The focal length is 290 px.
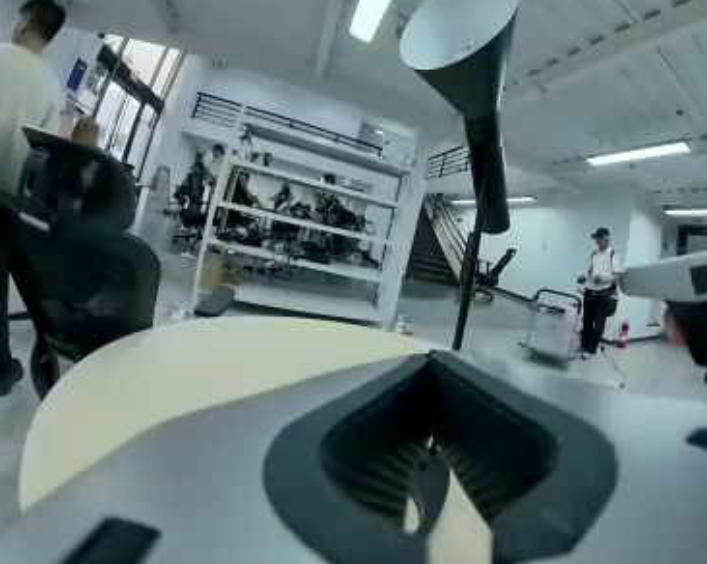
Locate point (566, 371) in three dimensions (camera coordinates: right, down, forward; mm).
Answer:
(2282, 1138, 2751)

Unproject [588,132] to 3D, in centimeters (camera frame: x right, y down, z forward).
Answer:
(302.1, -185.9, 265.3)

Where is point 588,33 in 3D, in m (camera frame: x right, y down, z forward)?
(1.726, -1.850, 1.219)

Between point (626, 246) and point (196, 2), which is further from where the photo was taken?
point (626, 246)

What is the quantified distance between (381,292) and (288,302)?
3.771 feet

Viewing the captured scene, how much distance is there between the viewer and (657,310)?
3.980m

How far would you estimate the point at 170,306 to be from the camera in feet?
8.799

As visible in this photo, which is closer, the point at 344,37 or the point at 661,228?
the point at 344,37

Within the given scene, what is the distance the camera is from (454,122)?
3.514 metres

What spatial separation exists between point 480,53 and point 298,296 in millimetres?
3321

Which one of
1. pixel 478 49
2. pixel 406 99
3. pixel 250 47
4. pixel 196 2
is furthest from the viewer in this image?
pixel 406 99

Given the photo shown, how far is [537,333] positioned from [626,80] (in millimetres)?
3024

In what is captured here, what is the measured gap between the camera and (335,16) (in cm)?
180.7

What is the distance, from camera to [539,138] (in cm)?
334.7

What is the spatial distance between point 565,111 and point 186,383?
3.927 meters

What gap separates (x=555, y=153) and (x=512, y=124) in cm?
121.5

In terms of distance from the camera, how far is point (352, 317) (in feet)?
10.684

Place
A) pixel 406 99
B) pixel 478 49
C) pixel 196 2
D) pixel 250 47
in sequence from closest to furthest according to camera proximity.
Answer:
pixel 478 49 → pixel 196 2 → pixel 250 47 → pixel 406 99

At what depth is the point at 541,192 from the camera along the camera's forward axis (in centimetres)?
481.9

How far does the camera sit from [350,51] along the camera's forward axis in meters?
2.583

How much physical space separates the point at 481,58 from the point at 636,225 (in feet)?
18.896

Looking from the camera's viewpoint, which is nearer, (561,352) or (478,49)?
(478,49)

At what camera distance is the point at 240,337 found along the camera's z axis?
0.788 meters
